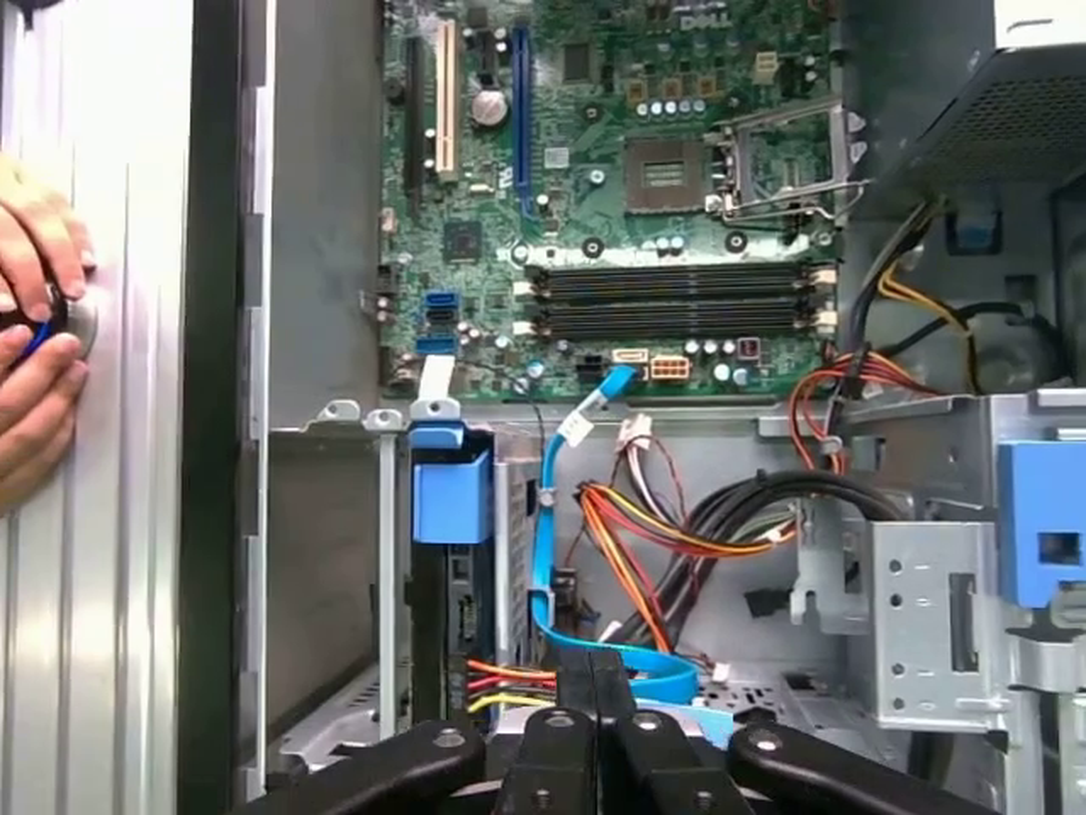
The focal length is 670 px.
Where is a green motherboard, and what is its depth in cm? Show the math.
Pixel: (613, 191)
Opposite edges: (384, 200), (834, 200)
Apparent size = 834 - 384 = 450 px
Actual size ≈ 24.0 cm
Depth = focal length · actual size / apparent size = 670 · 24.0 / 450 = 35.7 cm
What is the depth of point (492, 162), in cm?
37.3
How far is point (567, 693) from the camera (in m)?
0.13
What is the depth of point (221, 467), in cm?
21.8
